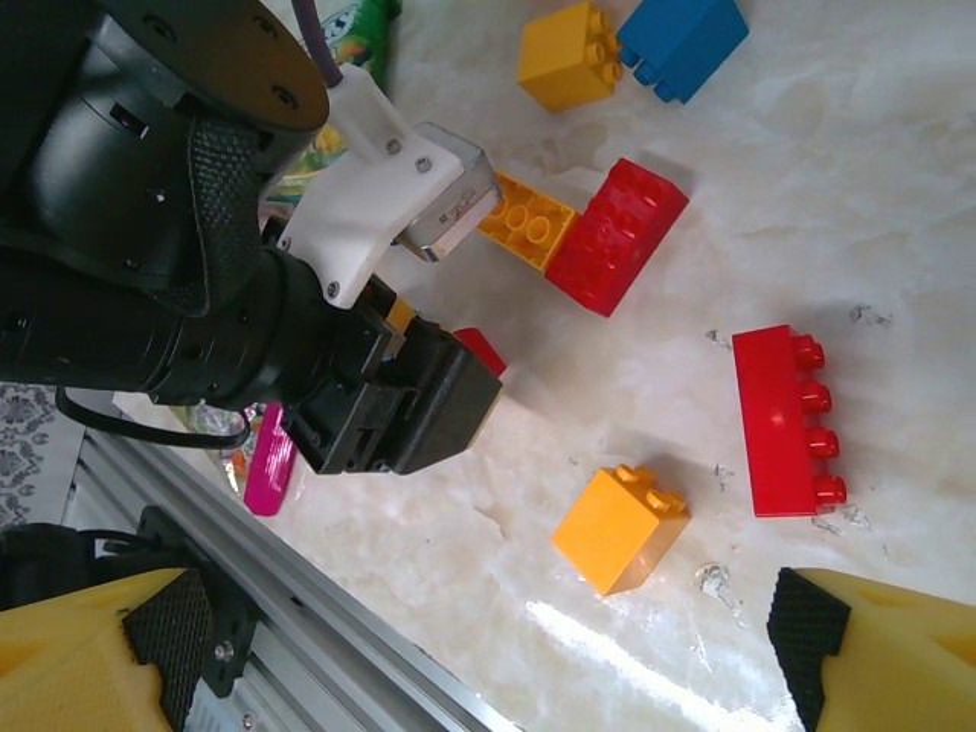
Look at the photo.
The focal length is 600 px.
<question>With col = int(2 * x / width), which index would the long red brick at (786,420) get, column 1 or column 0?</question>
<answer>Column 1.</answer>
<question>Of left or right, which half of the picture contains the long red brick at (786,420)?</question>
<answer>Right.</answer>
